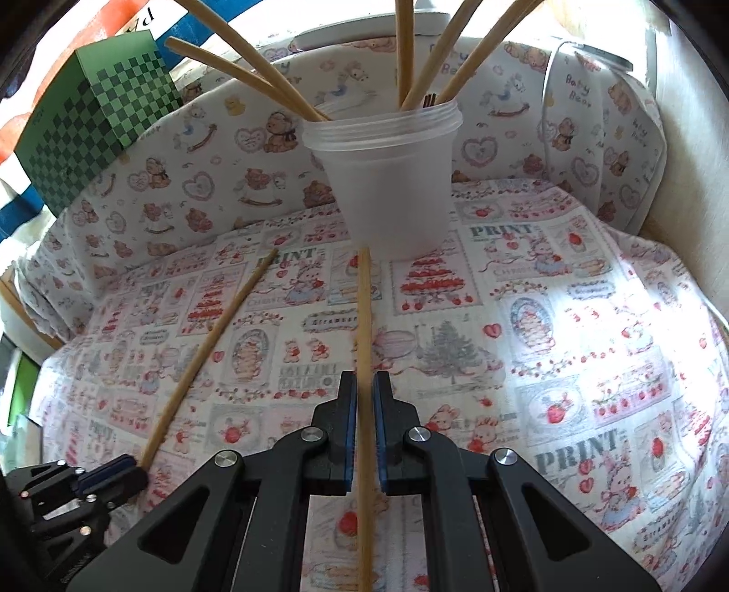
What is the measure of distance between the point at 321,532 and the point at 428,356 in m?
0.107

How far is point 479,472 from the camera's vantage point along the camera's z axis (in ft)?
0.219

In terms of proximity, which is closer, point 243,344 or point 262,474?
point 262,474

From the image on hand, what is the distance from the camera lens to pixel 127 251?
25.5cm

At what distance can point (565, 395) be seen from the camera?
0.113 metres

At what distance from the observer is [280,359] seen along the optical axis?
0.163 meters

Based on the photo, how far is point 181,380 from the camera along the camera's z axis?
0.166 m

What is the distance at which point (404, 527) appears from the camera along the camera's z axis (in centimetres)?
9.5

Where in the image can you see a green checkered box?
(96, 119)

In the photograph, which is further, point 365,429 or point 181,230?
point 181,230

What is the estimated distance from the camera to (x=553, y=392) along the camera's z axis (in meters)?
0.116

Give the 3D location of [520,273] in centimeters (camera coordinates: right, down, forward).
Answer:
(10.4, -2.2, 16.5)

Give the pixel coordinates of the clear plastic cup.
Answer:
[392, 182]

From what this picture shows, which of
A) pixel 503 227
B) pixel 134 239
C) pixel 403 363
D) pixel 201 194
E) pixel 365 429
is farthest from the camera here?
pixel 134 239

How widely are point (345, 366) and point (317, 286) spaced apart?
67mm

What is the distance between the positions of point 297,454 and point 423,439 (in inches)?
1.47

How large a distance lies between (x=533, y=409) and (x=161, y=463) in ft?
0.745

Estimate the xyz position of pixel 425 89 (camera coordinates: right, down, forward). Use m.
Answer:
(0.028, -0.099, 0.097)

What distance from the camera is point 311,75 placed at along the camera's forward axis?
0.152 meters
